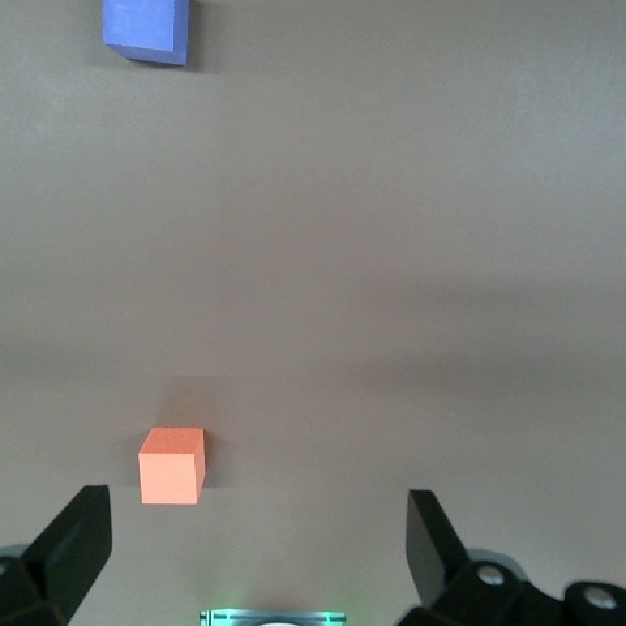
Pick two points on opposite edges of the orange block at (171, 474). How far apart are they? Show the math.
Physical span ≈ 8.1 cm
Endpoints: (171, 428), (171, 502)
Span in pixels = 502 − 428 = 74 px
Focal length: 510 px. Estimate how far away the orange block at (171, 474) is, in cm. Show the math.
Distance from the camera = focal length × physical span ÷ span in pixels = 510 × 8.1 ÷ 74 = 55.8 cm
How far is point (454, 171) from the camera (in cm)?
51.8
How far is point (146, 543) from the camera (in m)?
0.633
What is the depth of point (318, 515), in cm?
62.7
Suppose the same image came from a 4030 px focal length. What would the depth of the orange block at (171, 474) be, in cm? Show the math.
Distance from the camera = focal length × physical span ÷ span in pixels = 4030 × 8.1 ÷ 74 = 441.1 cm
